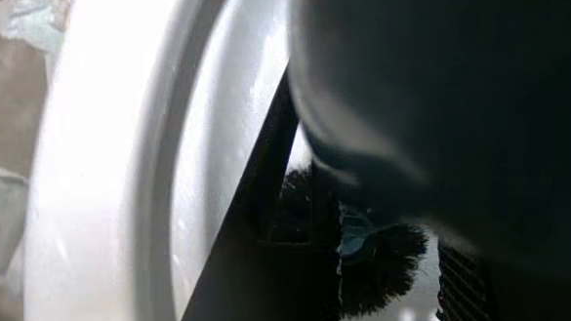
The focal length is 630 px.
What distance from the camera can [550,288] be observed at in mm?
83

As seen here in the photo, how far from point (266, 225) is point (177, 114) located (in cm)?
21.7

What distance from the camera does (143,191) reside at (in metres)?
0.27

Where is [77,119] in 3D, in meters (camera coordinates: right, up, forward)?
(-0.086, 0.018, 0.265)

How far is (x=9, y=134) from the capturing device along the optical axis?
28.54 inches

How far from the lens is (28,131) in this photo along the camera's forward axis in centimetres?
72.5

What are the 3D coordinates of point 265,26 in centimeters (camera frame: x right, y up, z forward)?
(-1.1, 7.6, 35.0)

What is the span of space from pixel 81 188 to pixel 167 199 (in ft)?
0.18

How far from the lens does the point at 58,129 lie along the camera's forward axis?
0.27 meters

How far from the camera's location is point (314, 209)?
9.4 centimetres

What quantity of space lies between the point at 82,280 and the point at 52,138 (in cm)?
5.9

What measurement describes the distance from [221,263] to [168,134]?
212mm

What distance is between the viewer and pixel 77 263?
26.5cm

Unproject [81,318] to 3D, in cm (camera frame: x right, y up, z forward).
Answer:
(-8.1, -6.2, 26.5)

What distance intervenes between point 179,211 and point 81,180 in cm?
7.0

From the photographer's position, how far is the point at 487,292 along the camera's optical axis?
0.276 ft

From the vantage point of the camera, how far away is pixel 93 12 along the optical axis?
0.865 feet
